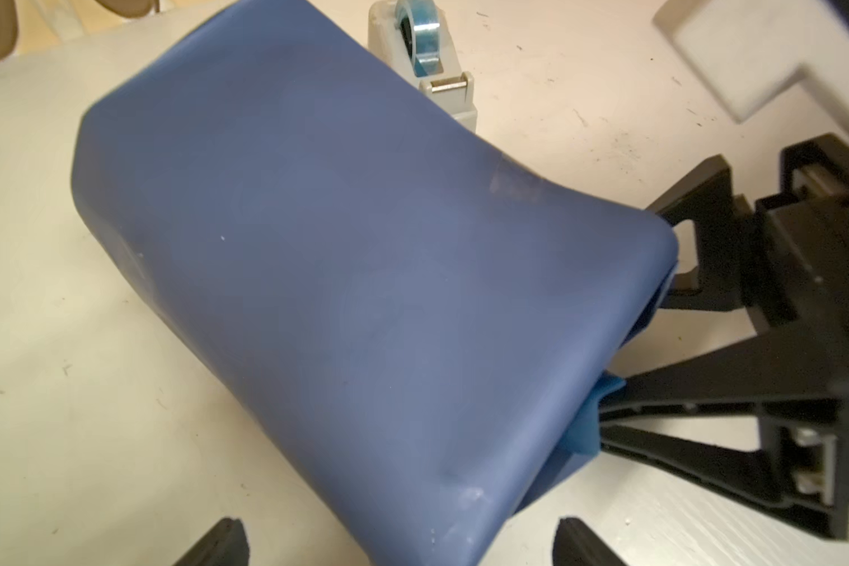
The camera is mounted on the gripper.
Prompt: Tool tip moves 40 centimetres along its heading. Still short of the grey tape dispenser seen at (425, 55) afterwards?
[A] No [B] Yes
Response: [A]

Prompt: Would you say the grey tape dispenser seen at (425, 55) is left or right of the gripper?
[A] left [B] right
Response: [B]

